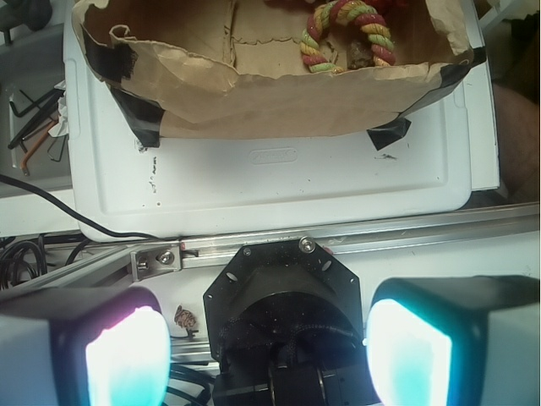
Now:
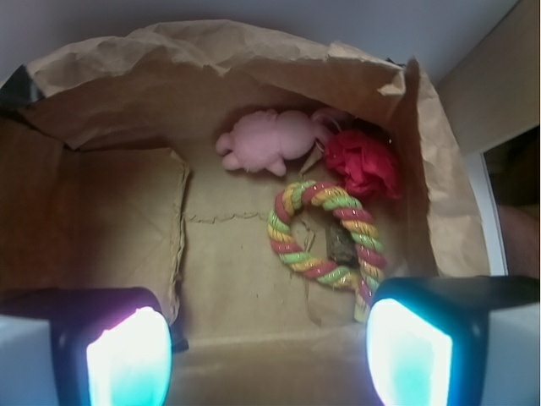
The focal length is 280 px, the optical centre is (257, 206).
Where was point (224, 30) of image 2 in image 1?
out of view
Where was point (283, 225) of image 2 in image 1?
[313, 41]
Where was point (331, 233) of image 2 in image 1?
[352, 47]
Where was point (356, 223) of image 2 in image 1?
[373, 25]
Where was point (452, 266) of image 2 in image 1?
[438, 11]
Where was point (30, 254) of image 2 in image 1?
hidden
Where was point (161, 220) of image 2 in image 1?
[214, 41]
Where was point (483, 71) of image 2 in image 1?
out of view
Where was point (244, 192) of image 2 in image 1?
[280, 20]
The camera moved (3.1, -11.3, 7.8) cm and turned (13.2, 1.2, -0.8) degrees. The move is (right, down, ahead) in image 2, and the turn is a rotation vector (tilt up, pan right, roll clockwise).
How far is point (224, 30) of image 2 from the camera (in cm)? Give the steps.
Same point in image 1: out of view, so can't triangulate
Estimated depth ≈ 14.5 cm
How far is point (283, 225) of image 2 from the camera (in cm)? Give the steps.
Same point in image 1: (313, 41)
Lens distortion: too large to triangulate
Estimated depth ≈ 22.6 cm
